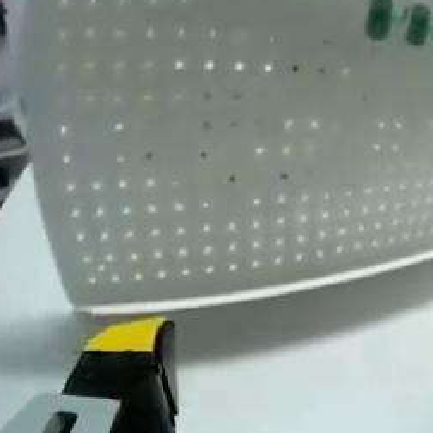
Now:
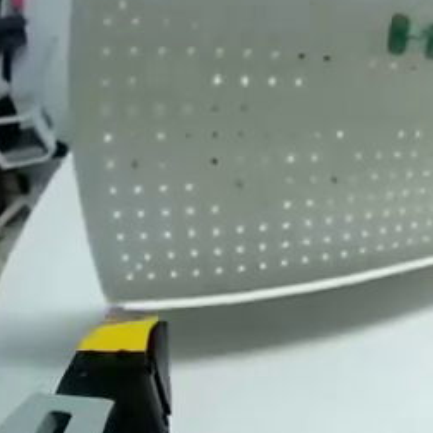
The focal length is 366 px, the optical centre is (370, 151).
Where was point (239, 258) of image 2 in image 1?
[207, 259]
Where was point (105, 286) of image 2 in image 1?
[68, 289]
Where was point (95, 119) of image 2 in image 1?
[51, 108]
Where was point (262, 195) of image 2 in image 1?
[230, 190]
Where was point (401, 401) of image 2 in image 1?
[382, 413]
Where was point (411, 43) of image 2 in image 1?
[393, 26]
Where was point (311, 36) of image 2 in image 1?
[285, 17]
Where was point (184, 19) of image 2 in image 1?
out of view
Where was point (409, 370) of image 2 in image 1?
[391, 378]
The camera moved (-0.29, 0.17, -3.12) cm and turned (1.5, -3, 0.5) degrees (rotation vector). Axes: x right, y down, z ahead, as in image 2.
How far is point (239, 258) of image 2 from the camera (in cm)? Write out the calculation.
Same point in image 1: (207, 259)
Lens distortion: too large to triangulate
Depth ≈ 37.2 cm
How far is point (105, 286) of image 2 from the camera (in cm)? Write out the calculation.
Same point in image 1: (68, 289)
Lens distortion: too large to triangulate
Depth ≈ 30.0 cm
